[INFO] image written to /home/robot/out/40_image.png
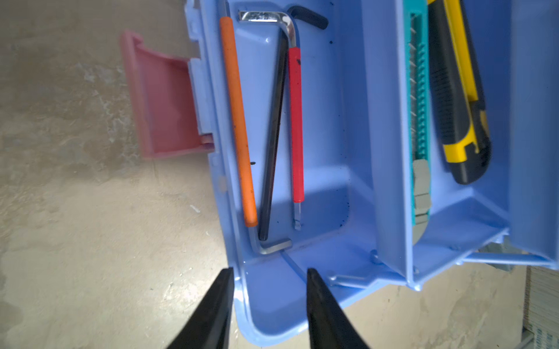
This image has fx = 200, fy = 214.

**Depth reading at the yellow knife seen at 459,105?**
137 millimetres

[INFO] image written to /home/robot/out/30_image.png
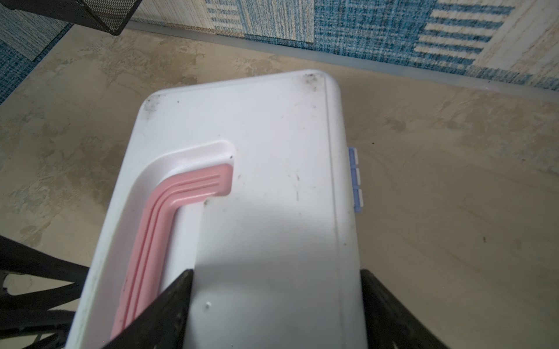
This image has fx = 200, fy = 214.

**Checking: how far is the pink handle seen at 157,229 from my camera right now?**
110 millimetres

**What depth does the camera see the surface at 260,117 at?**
118 millimetres

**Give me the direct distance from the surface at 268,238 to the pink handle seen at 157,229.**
65 millimetres

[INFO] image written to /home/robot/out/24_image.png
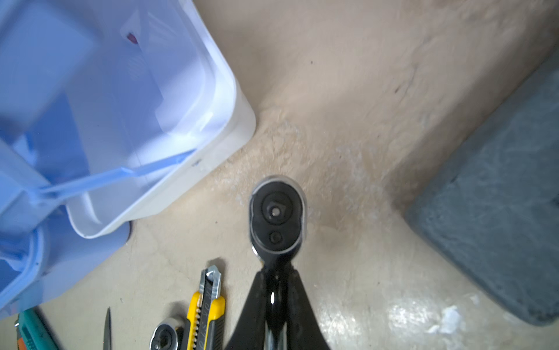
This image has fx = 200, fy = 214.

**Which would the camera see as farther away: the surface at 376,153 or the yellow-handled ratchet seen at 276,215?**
the surface at 376,153

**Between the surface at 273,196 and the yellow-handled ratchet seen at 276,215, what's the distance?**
8 millimetres

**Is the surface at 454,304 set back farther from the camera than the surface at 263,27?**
nope

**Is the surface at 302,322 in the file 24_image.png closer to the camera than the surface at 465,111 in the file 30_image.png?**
yep

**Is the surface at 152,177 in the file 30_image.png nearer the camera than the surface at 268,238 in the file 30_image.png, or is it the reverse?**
the surface at 268,238 in the file 30_image.png

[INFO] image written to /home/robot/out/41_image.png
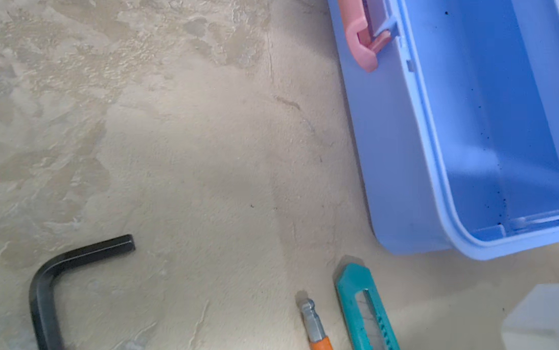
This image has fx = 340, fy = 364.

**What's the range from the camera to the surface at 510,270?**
253 millimetres

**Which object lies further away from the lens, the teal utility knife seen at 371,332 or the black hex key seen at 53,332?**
the teal utility knife

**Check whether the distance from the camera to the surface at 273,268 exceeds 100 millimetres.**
yep

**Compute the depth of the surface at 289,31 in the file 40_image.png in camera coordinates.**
171 millimetres

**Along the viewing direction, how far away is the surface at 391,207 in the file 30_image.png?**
203 millimetres

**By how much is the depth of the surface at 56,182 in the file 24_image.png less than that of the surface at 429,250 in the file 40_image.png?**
36 millimetres

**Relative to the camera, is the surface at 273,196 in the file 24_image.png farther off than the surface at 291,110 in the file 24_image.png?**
nope

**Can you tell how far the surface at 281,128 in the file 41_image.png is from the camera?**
226 millimetres

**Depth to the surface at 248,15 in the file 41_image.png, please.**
245 millimetres

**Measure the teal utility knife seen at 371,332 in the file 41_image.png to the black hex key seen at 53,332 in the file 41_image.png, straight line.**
164 millimetres

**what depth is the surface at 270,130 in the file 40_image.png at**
175 millimetres

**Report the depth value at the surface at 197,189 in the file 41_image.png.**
199 millimetres

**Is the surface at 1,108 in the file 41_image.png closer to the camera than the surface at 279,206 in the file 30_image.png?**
nope

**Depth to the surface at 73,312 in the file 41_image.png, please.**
165 millimetres

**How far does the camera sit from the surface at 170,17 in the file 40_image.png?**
148 millimetres

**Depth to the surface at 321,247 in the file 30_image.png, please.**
87 millimetres

